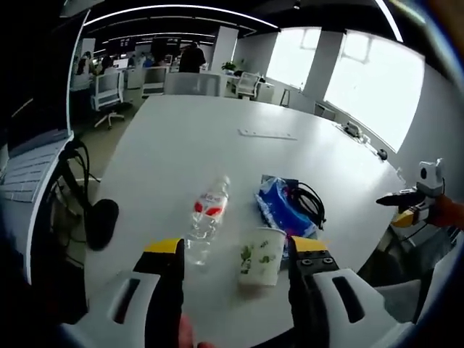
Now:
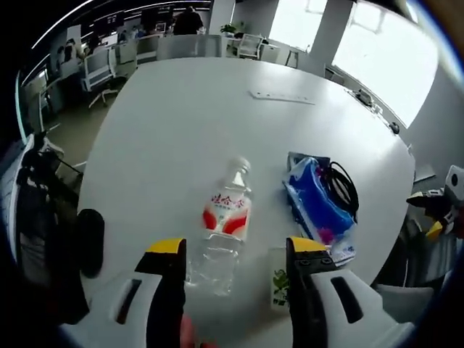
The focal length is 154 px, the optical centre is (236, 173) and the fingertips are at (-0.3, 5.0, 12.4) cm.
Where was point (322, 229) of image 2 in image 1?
[287, 230]
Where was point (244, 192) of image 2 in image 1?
[223, 193]
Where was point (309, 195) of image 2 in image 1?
[276, 205]
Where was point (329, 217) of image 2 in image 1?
[292, 220]
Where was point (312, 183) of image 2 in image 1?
[277, 196]
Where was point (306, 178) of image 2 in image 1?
[273, 192]
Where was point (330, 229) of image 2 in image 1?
[294, 231]
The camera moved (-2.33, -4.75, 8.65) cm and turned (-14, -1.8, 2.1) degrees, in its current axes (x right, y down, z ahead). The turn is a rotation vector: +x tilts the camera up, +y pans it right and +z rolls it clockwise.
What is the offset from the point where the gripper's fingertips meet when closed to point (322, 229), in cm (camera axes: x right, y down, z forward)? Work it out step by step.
Match in image 1: (287, 230)
Lens distortion: too large to triangulate
Depth ~ 18.8 cm
Right of the camera ~ 12.6 cm
Down from the camera ~ 8.2 cm
Offset = (right, down, depth) - fingertips = (12.6, 8.2, 18.8) - (-0.3, 5.0, 12.4) = (12.9, 3.2, 6.4) cm
Would closing now pinch that exact spot? no
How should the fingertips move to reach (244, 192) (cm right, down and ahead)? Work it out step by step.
Match in image 1: (223, 193)
Lens distortion: small
Corrected for the turn = (223, 193) rotated by (14, 1.8, -2.1) degrees = (228, 156)
Parallax in y = 156 - 192 = -36 px
Pixels from centre = 156 - 173 = -17 px
Depth = (focal length * move down - pixels from centre * move ahead) / parallax = (154 * (-4.75) - (-17) * 8.65) / (-36) = (-731.5 - (-147.05)) / (-36) = -584.45 / (-36) = 16.2 cm
Right of the camera = (x - centre x) * depth / focal length = (244 - 236) * 16.2 / 154 = 0.8 cm
Down from the camera = (y - centre y) * depth / focal length = (192 - 173) * 16.2 / 154 = 2.0 cm
Offset = (right, down, depth) - fingertips = (0.8, 2.0, 16.2) - (-0.3, 5.0, 12.4) = (1.1, -3.0, 3.8) cm
Would closing now pinch that exact spot? no
